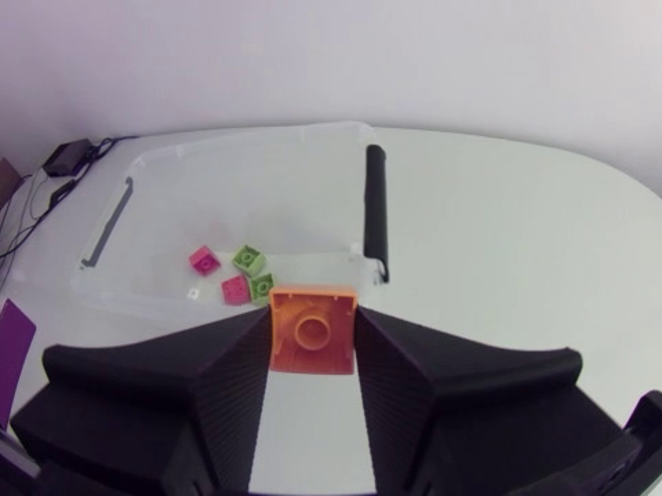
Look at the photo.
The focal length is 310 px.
Estimate, in the real 3D scene, the distance from the surface at 541,338 to the surface at 349,343. Report lengths in centimetres. Answer in a sentence.
Answer:
A string stretched from the surface at 541,338 to the surface at 349,343 would measure 31.2 cm.
depth of the container near 248,137
Report lengths in centimetres. Answer in a sentence.
Answer:
Measured from the camera, the container near 248,137 is 29.1 cm away.
Which sits in front relative to the camera, the orange brick near 312,331 or the surface at 55,185? Answer in a sentence.
Answer:
Between the orange brick near 312,331 and the surface at 55,185, the lens is nearest to the orange brick near 312,331.
